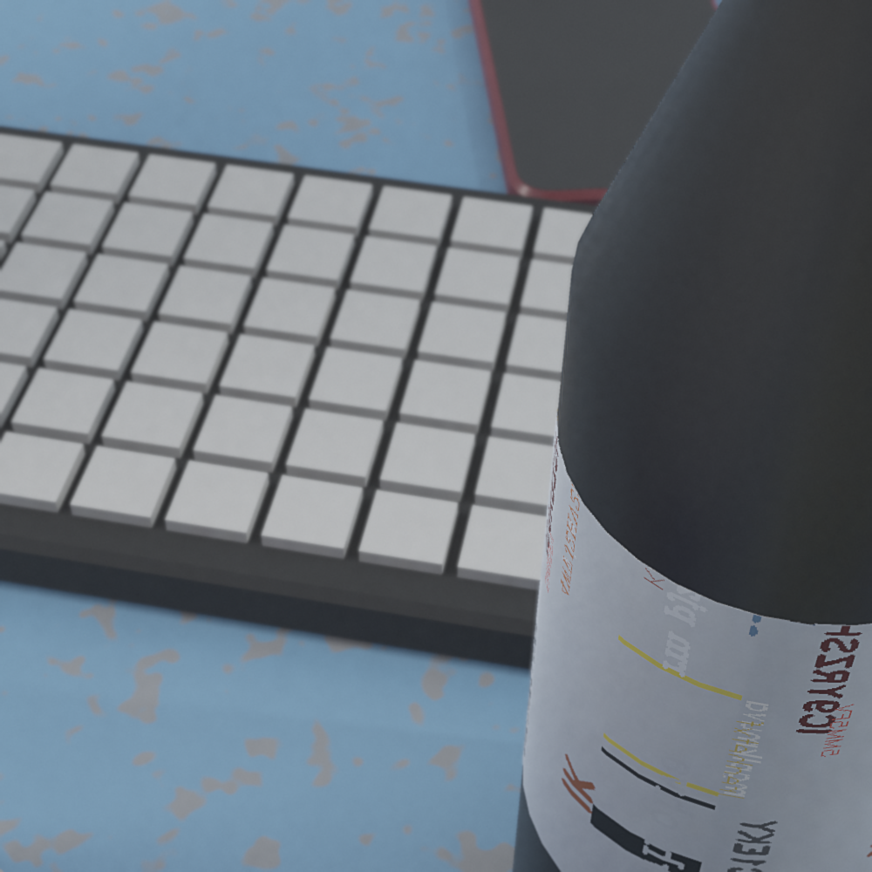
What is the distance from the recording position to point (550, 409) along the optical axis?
359 millimetres

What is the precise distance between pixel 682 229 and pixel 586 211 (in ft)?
0.765

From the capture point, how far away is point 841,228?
169 millimetres

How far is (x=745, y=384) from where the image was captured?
179 mm

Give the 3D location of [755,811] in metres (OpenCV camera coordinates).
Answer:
(0.041, 0.048, 0.223)

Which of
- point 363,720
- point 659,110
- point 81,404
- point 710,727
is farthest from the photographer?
point 81,404

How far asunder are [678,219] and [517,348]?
19.2 centimetres

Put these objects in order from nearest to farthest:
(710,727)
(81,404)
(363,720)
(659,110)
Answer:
(659,110) → (710,727) → (363,720) → (81,404)

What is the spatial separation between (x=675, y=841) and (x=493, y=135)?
0.259 metres

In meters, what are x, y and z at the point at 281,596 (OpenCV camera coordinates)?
(-0.029, 0.030, 0.330)

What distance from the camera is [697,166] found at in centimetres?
17.7

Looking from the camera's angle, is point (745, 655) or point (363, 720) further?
point (363, 720)

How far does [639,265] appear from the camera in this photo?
18.5 cm

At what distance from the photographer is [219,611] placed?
337 millimetres

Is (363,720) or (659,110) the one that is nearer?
(659,110)

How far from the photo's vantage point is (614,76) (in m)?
0.460

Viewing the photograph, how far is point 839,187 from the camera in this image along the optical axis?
16.7 centimetres

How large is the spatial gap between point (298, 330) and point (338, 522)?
0.184 feet

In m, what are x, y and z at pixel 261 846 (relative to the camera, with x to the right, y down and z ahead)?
(-0.030, 0.072, 0.306)

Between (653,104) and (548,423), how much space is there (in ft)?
0.428

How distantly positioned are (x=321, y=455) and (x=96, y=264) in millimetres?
78

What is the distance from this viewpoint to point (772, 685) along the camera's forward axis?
0.671 feet
